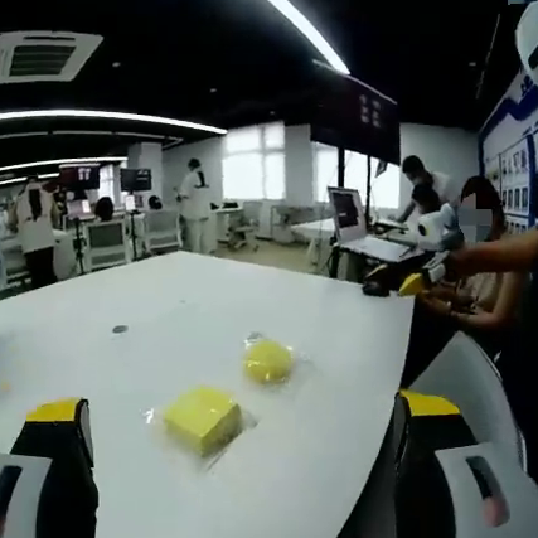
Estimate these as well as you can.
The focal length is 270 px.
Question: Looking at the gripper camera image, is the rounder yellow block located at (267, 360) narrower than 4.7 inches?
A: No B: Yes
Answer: B: Yes

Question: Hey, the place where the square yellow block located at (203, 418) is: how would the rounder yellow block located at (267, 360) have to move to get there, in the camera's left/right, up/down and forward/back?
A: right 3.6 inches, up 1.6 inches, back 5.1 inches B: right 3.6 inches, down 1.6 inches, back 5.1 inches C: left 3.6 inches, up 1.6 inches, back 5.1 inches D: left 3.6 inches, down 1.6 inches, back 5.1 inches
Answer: D: left 3.6 inches, down 1.6 inches, back 5.1 inches

